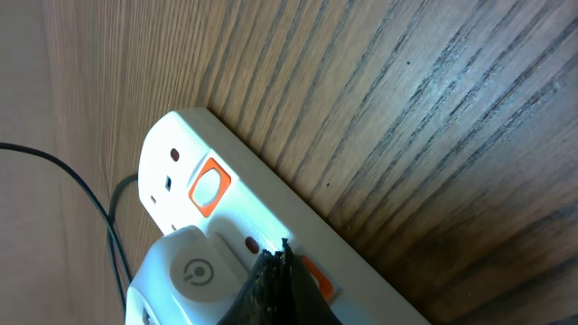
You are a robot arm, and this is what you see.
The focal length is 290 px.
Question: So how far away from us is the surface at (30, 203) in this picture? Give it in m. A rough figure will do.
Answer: Depth: 0.42 metres.

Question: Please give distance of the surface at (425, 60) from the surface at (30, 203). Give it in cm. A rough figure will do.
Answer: They're about 54 centimetres apart.

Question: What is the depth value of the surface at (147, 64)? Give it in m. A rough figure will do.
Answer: About 0.17 metres.

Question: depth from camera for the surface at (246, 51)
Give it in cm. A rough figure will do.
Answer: It's 12 centimetres away.

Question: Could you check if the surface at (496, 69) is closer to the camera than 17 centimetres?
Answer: Yes

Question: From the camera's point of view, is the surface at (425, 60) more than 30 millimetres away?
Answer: Yes

